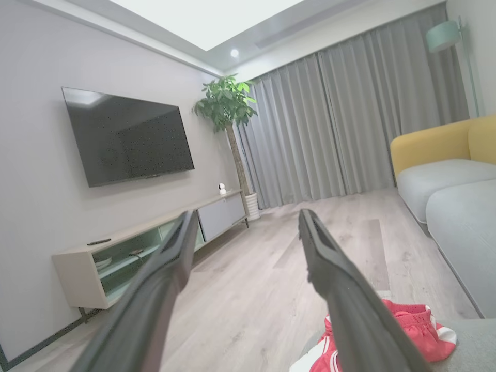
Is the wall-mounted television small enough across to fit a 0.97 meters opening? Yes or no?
yes
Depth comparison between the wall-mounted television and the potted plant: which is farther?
the potted plant
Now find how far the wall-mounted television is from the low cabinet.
1.1 meters
